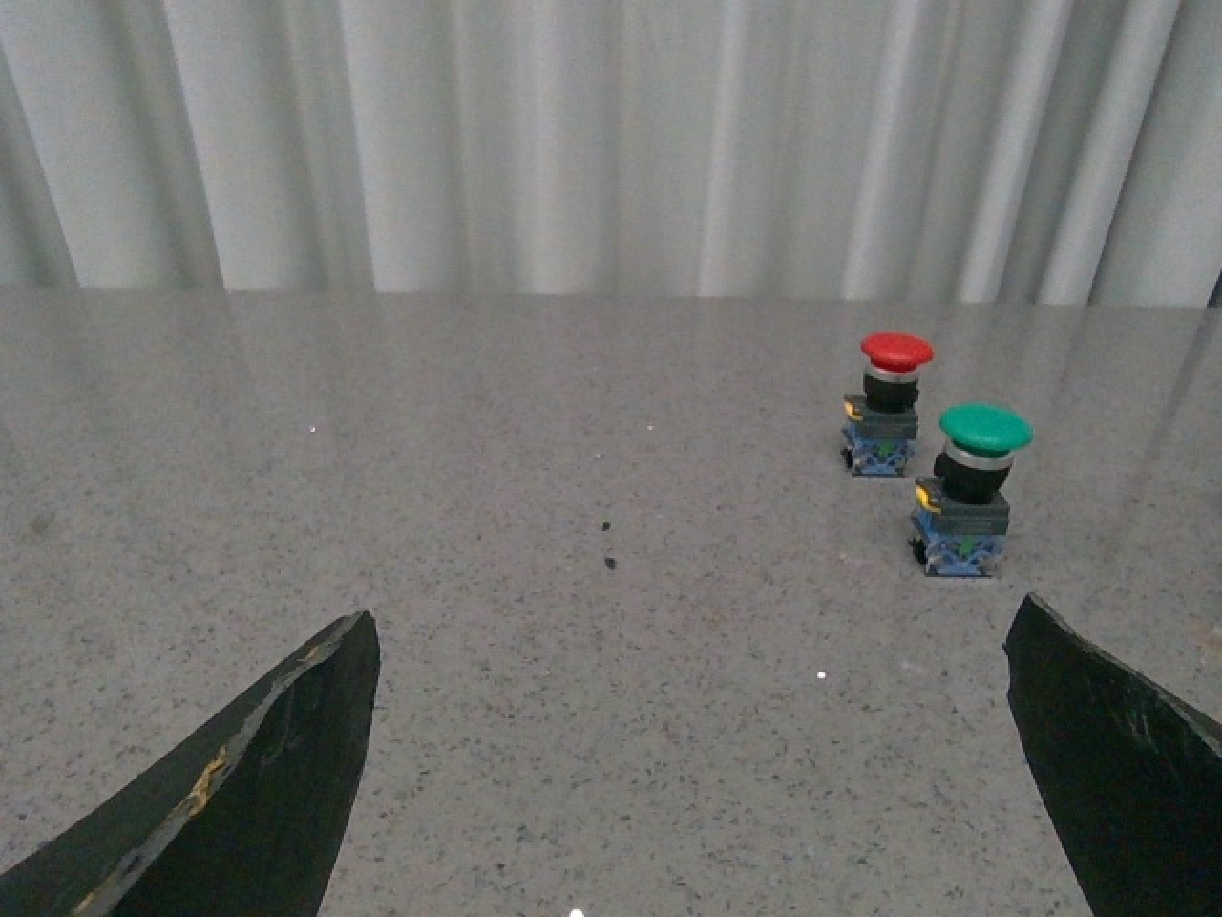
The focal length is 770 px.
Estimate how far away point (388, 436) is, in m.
0.48
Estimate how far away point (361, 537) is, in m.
0.38
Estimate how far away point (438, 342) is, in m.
0.63
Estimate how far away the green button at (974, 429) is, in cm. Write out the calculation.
Actual size ≈ 3.6 cm
Opposite edges: (942, 429), (1030, 429)
Size in pixels = 1030 - 942 = 88 px
Depth = focal length · actual size / size in pixels = 770 · 3.6 / 88 = 31.5 cm
